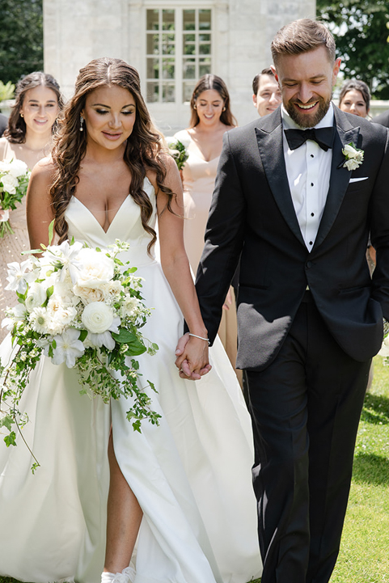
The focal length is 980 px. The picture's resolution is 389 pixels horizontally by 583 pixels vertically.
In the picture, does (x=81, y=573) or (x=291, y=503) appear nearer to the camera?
(x=291, y=503)

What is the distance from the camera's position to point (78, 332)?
3972 mm

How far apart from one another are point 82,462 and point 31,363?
78 centimetres

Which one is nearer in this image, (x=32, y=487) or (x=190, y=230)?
(x=32, y=487)

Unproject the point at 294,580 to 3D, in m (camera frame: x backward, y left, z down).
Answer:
(-4.02, -0.41, 1.17)

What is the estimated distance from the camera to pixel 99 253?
404 centimetres

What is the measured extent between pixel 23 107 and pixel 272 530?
4586 mm

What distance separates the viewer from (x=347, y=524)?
5819mm

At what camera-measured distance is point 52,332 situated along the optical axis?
3.94 meters

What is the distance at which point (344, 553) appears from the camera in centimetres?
537

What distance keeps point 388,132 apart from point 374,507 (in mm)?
2857

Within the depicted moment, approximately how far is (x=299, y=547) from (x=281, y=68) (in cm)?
194

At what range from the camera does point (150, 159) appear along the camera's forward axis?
4.58m

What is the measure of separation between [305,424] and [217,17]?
57.3 feet

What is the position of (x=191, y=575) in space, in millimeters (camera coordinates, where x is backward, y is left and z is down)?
(-4088, 14, 1176)

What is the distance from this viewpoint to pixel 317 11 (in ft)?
109

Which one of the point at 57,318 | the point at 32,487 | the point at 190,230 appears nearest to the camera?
the point at 57,318

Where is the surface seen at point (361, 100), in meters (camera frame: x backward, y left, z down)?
(-8.67, -1.48, -1.69)

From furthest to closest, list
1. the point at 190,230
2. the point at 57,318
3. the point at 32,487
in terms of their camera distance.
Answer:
the point at 190,230 → the point at 32,487 → the point at 57,318

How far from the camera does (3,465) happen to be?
15.6 feet

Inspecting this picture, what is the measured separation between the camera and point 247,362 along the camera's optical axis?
4037 millimetres

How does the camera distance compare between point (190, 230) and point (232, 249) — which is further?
point (190, 230)

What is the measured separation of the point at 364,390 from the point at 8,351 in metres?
1.64
